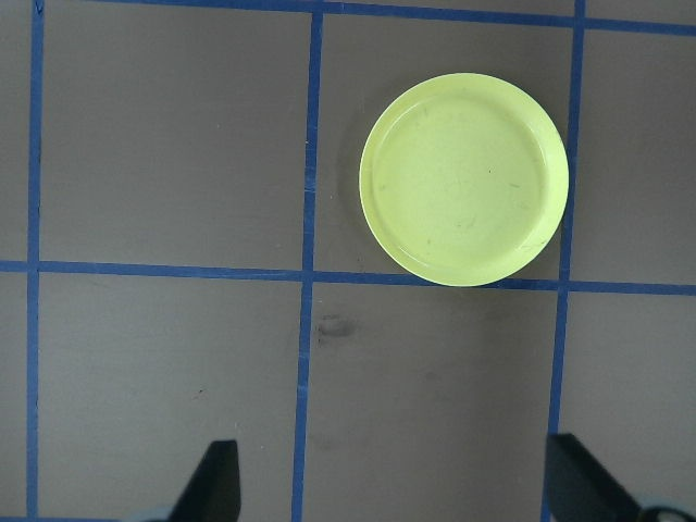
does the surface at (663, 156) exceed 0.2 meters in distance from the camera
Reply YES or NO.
YES
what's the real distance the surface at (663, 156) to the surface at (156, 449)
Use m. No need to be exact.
Approximately 0.54 meters
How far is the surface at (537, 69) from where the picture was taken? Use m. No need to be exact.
Approximately 0.45 meters
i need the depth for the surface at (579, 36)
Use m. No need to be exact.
Approximately 0.45 meters
